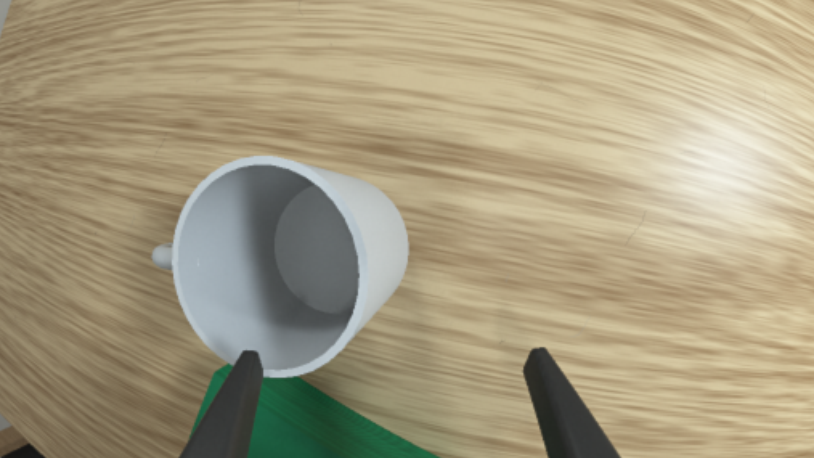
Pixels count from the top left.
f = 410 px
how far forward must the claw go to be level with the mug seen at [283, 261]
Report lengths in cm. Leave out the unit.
9.7

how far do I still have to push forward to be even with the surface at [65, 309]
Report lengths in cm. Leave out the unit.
11.7

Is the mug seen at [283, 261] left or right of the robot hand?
left

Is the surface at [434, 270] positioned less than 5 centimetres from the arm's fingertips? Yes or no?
no

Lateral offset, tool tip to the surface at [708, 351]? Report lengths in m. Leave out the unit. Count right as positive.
+0.189

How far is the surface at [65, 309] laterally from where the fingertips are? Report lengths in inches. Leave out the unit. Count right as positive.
-10.9

